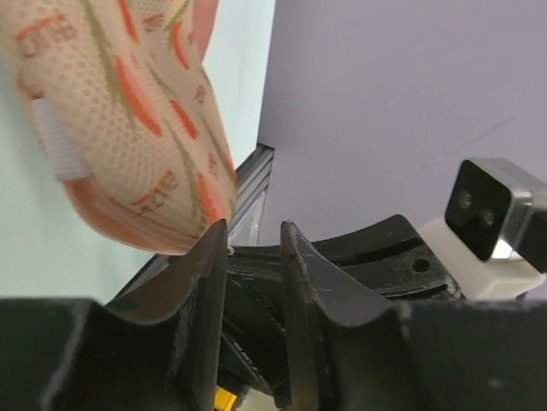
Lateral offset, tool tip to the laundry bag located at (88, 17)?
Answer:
1.7 in left
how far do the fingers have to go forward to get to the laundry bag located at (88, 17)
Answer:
0.8 in
